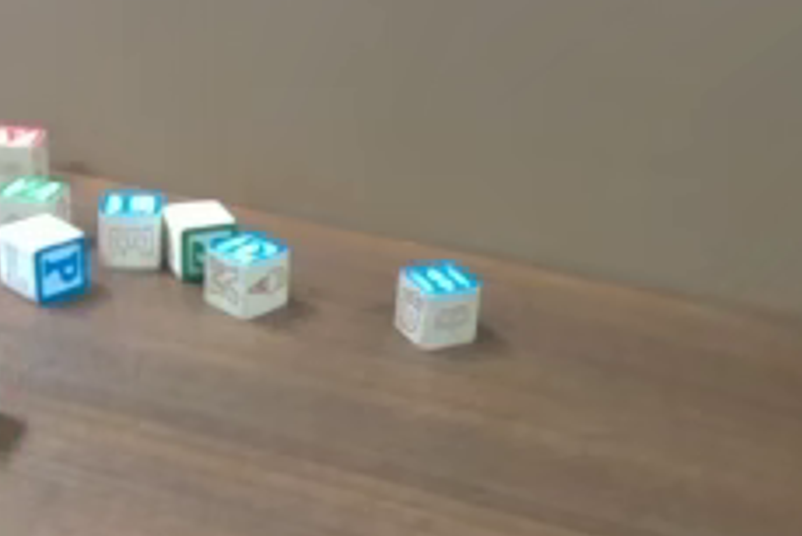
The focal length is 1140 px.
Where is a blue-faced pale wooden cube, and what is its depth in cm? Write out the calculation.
Location: (36, 243)
Edge pixels: (43, 215), (43, 303)
Size in the image = 303 - 215 = 88 px
Real size ≈ 4.2 cm
Distance = focal length × real size / size in the image = 1140 × 4.2 / 88 = 54.4 cm
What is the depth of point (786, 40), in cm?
56.7
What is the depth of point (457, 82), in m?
0.622
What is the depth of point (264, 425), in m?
0.472
